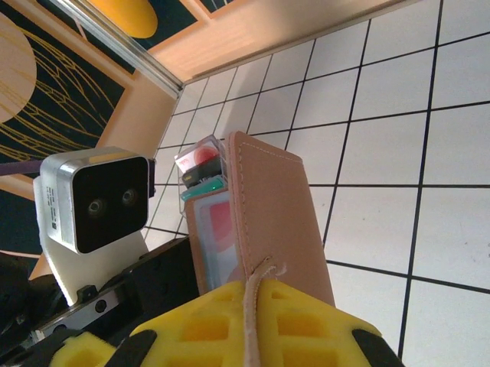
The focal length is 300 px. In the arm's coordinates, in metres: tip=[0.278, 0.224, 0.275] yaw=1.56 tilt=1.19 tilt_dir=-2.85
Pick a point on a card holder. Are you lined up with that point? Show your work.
Card holder: at (274, 225)
Where the gripper would land if lowered straight down: (433, 363)
Offset right in the image ≈ 0.006 m (measured parallel to the ground, though from here the point appears left of the landing spot)
Offset up in the image ≈ 0.025 m
Image right, in the arm's axes = (cos(yaw), sin(yaw)) = (cos(1.56), sin(1.56)) = (0.011, 1.000)
Image up, in the arm's axes = (-sin(yaw), cos(yaw)) = (-1.000, 0.011)
Move = offset right · image right + offset up · image up = 0.006 · (0.011, 1.000) + 0.025 · (-1.000, 0.011) = (-0.025, 0.006) m
Goal = tip + move = (0.278, 0.224) + (-0.025, 0.006) = (0.253, 0.230) m
Distance to move = √((-0.025)² + 0.006²) = 0.026 m
Lined up (within 0.02 m)? 0.026 ≥ 0.02, so no
